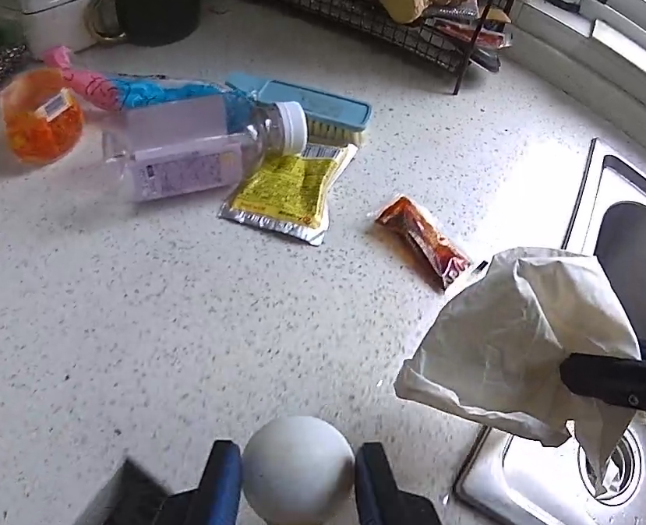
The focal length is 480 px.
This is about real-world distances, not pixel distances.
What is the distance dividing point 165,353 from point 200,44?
1.079 feet

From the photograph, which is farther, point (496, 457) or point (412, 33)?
point (412, 33)

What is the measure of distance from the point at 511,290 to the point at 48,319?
0.819 feet

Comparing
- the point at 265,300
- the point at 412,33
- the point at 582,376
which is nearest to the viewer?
the point at 582,376

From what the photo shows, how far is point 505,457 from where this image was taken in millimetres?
238

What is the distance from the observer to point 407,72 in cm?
44.4

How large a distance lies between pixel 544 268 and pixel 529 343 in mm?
30

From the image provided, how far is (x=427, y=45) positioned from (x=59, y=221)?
0.36 m

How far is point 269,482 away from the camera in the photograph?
0.11m

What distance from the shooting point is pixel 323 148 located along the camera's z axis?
351 mm

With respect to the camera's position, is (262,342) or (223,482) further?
(262,342)

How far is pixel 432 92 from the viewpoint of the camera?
43.0 centimetres

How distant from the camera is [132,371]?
0.24m

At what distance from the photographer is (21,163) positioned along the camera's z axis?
320mm

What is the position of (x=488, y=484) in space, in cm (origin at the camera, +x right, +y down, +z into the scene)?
(9.2, 11.7, 22.7)

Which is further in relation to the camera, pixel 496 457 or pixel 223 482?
pixel 496 457

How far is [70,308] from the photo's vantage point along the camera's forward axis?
257 millimetres

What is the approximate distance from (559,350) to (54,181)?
0.34m

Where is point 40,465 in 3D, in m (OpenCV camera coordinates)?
(-0.149, 0.103, 0.203)

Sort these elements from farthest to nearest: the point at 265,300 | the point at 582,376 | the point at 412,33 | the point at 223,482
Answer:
1. the point at 412,33
2. the point at 265,300
3. the point at 582,376
4. the point at 223,482

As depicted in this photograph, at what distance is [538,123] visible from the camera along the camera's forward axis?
0.43 meters

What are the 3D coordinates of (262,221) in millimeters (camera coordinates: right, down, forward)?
(-39, -27, 307)

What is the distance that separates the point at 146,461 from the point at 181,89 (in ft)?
0.89
